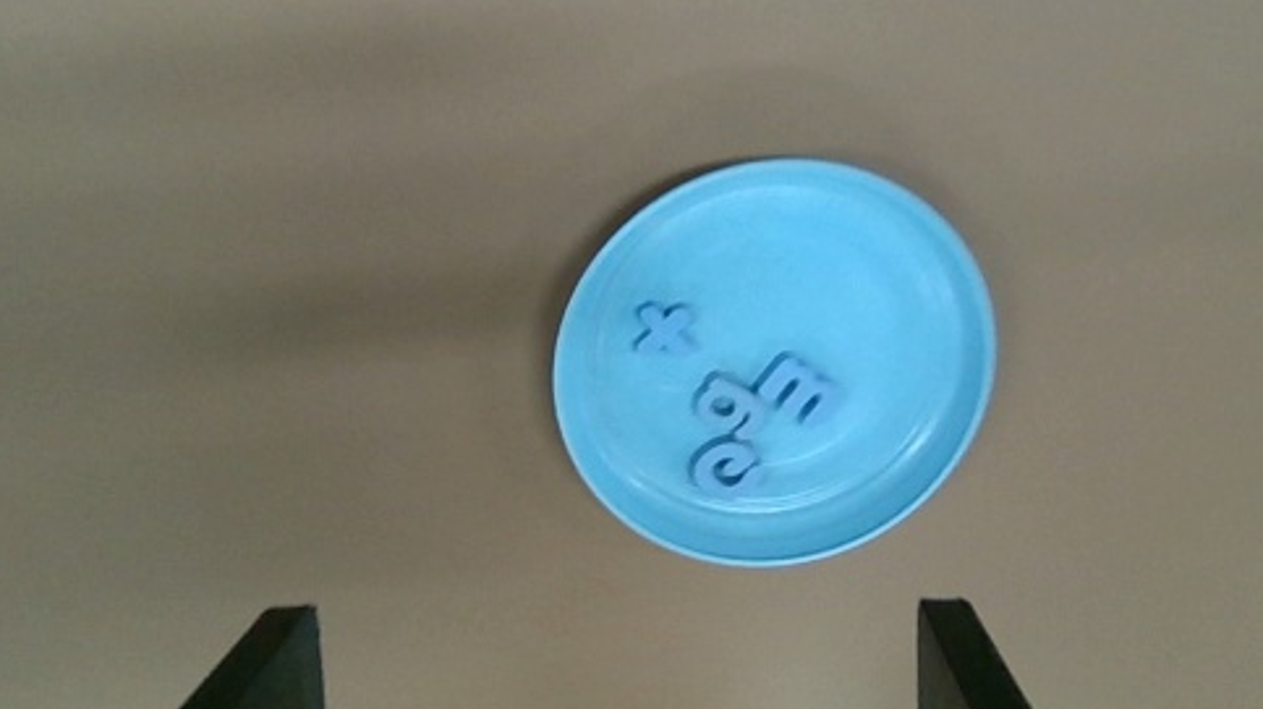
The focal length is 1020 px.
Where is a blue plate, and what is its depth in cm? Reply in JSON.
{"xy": [775, 362], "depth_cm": 46.7}
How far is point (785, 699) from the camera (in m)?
0.535
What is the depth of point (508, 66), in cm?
41.8
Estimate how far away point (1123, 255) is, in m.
0.469
